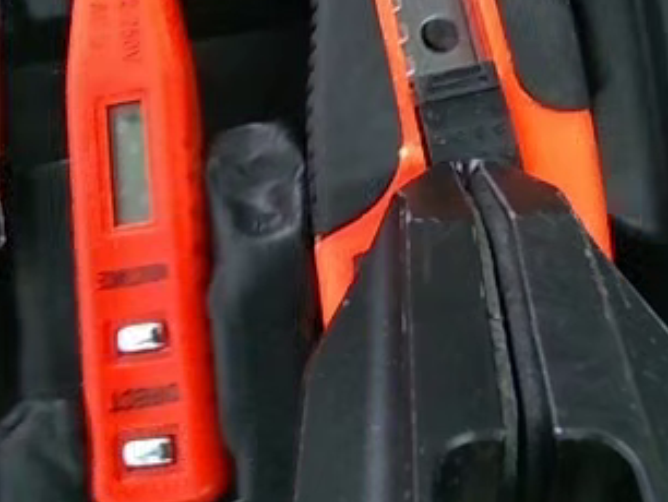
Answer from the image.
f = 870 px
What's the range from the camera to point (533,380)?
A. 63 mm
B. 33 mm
A.
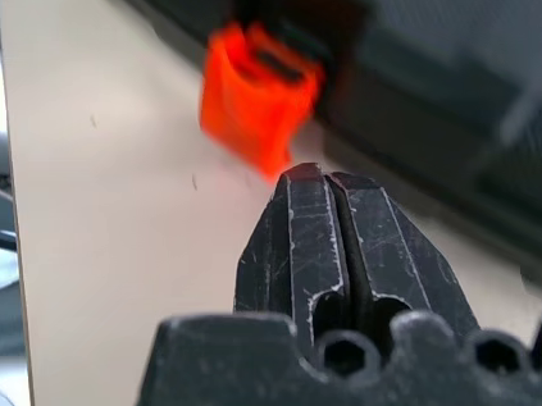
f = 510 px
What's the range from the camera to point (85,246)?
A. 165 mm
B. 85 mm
A.
